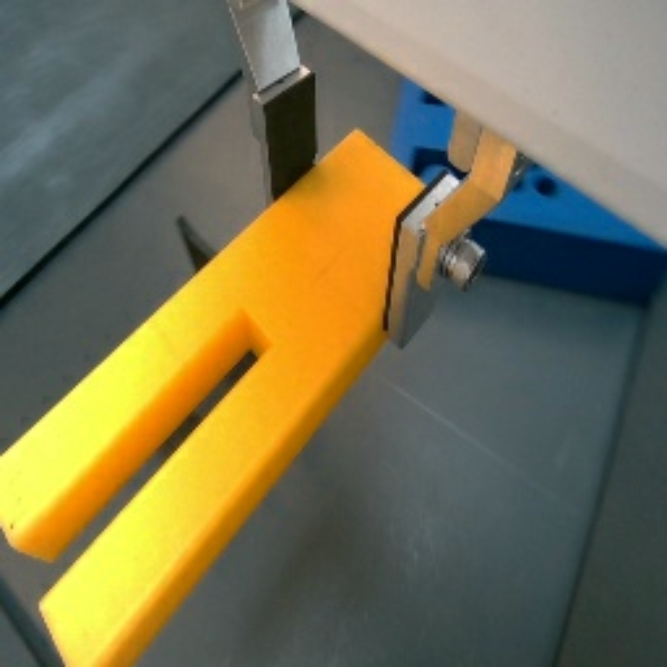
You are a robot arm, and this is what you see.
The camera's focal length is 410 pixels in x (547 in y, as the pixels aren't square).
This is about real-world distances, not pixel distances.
d(the point at (48, 162), the point at (511, 597)): 50 cm.
depth reading for the point at (509, 63): 6 cm.
the point at (397, 496) depth from viewpoint: 29 cm.
Distance (the point at (509, 63), the point at (303, 295)): 9 cm.
farther-by the point at (511, 597) vs the point at (303, 295): 11 cm.
depth reading for the point at (306, 334): 13 cm.
depth at the point at (329, 303): 14 cm.
viewer distance to the point at (48, 162): 41 cm.
